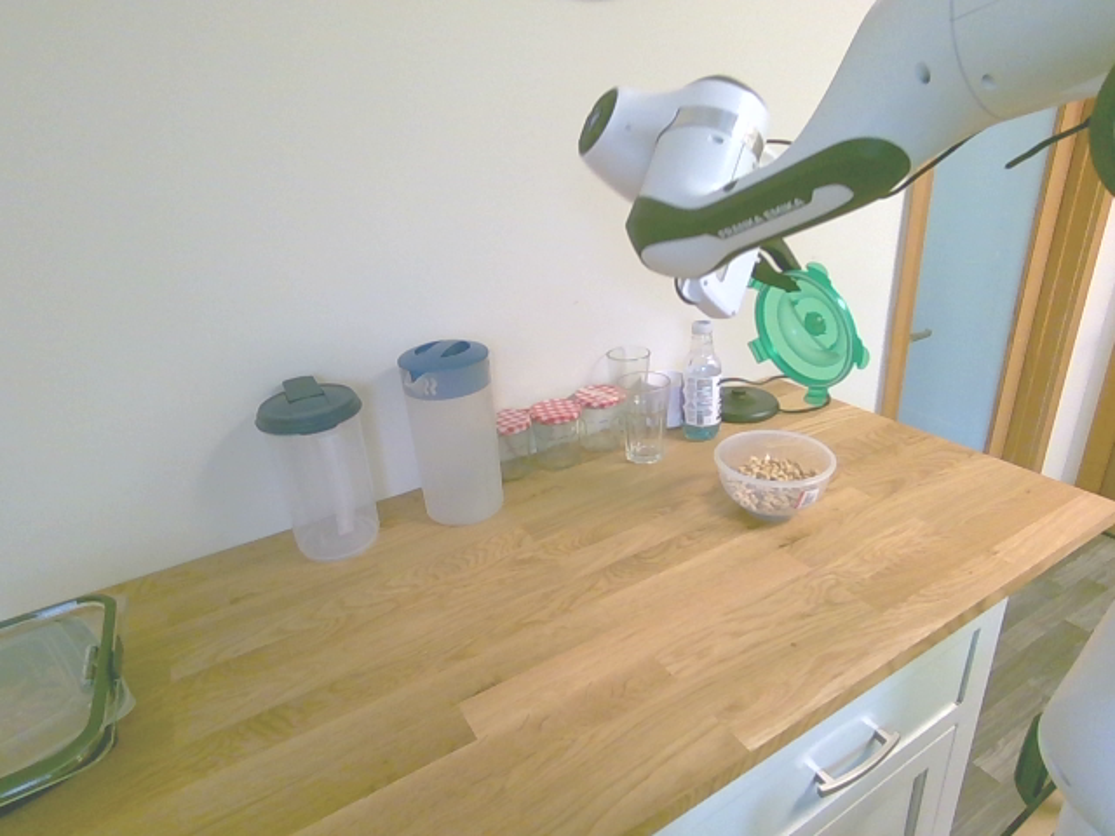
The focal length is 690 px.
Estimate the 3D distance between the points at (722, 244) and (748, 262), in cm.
23.2
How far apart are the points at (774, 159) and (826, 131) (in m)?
0.344
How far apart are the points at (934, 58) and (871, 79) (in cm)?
3.8
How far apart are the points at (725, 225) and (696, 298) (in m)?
0.222
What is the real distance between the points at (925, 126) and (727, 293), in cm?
34.8
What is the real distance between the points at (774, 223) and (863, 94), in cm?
11.1
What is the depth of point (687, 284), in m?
0.763
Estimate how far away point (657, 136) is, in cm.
63.1
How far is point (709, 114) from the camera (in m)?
0.597
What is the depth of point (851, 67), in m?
0.450
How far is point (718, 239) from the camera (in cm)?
57.0
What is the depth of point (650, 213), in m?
0.599
